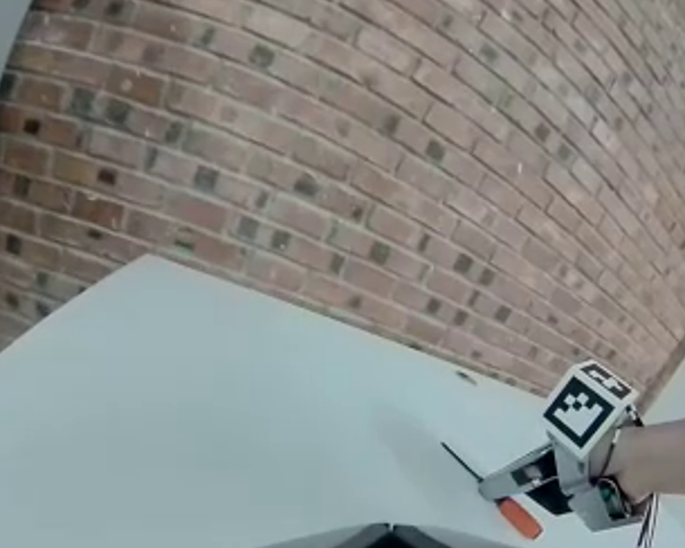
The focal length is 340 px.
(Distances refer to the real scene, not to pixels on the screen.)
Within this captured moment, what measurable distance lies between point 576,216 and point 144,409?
0.971 m

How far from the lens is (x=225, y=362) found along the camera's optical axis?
1.357ft

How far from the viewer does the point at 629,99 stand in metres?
0.711

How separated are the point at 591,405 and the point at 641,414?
55.80 inches

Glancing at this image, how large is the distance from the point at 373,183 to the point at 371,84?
0.189 m

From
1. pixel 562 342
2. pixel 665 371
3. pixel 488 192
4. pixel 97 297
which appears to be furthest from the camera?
pixel 665 371

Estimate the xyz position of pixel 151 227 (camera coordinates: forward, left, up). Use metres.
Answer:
(0.638, 0.364, 0.099)

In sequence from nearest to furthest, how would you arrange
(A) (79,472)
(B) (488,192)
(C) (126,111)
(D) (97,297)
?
1. (A) (79,472)
2. (D) (97,297)
3. (C) (126,111)
4. (B) (488,192)

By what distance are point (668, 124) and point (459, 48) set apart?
710 millimetres

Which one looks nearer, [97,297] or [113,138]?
[97,297]

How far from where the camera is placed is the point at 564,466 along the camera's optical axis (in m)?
0.244

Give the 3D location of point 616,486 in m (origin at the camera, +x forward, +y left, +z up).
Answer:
(0.220, -0.264, -0.192)

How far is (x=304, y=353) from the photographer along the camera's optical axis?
1.732ft

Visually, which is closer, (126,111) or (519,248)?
(126,111)

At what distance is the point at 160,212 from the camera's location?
2.081ft

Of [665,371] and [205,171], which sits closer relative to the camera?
[205,171]

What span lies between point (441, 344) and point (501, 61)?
66.4 centimetres

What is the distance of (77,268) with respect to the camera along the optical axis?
24.58 inches

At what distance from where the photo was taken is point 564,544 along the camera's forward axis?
27.8 cm

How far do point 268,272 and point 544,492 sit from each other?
23.95 inches

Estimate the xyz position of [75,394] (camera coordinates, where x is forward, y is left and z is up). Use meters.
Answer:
(0.258, 0.245, -0.093)

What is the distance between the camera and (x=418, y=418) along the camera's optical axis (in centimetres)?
46.9

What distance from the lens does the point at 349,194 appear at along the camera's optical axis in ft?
2.252
